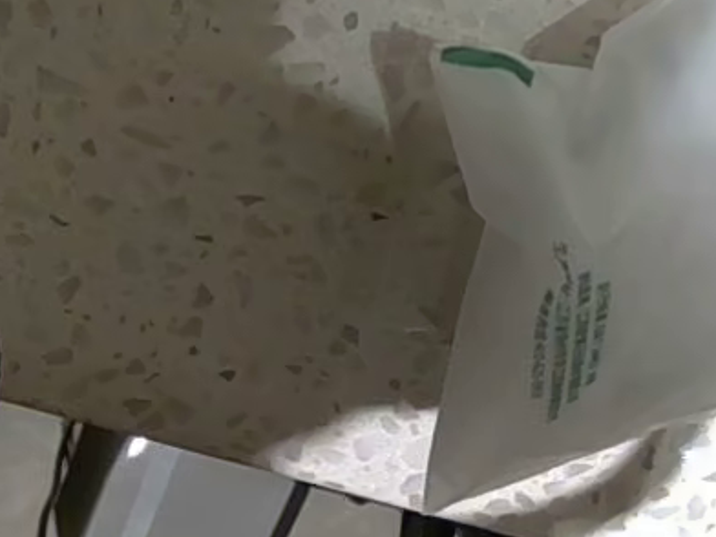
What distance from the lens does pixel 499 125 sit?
12.2 centimetres

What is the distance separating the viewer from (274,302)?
158 mm

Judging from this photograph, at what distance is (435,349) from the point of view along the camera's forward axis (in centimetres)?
16.4

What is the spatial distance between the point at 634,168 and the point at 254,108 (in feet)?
0.147

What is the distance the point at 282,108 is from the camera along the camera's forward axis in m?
0.144

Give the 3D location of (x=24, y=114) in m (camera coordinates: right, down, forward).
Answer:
(-0.040, -0.018, 0.142)

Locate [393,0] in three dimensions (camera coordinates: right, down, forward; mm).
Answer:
(4, -30, 139)

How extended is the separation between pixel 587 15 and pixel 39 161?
0.067 m

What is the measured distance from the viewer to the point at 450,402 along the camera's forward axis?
159 mm

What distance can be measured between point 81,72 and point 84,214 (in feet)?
0.061

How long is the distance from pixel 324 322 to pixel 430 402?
0.021m

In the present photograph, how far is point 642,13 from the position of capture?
0.429ft

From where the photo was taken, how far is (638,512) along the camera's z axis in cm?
18.3

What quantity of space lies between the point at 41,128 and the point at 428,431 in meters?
0.069

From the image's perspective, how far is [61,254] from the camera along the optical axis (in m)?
0.151

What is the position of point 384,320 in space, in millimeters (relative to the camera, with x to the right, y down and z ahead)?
(3, 7, 161)

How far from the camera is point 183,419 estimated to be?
16.7 cm
